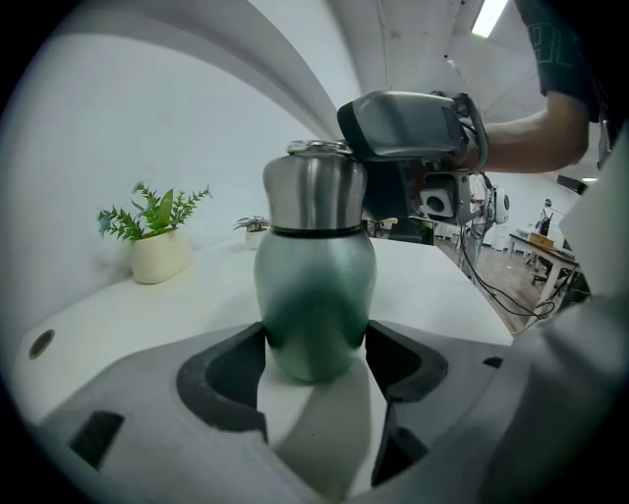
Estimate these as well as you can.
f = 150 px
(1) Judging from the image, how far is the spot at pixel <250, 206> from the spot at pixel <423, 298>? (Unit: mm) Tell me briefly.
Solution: The distance is about 561 millimeters.
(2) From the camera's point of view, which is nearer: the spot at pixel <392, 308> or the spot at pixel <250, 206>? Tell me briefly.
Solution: The spot at pixel <392, 308> sits closer.
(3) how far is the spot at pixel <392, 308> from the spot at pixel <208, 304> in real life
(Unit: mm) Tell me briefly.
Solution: The distance is about 226 millimeters.
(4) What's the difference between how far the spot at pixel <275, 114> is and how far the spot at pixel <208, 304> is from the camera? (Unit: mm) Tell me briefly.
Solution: The spot at pixel <275, 114> sits 361 millimeters further back.
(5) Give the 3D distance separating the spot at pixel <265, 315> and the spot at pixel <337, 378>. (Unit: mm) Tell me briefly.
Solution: About 68 millimeters.
